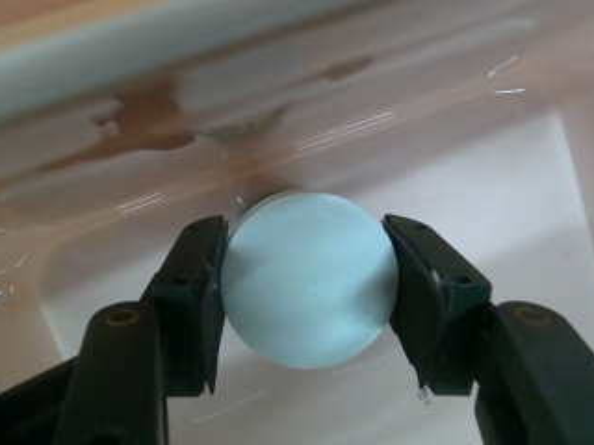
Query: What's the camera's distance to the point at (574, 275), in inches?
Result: The depth is 6.7 inches.
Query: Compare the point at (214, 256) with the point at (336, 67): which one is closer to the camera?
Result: the point at (214, 256)
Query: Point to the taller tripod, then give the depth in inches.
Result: I can't tell, because I don't see any taller tripod.
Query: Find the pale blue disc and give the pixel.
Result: (309, 279)
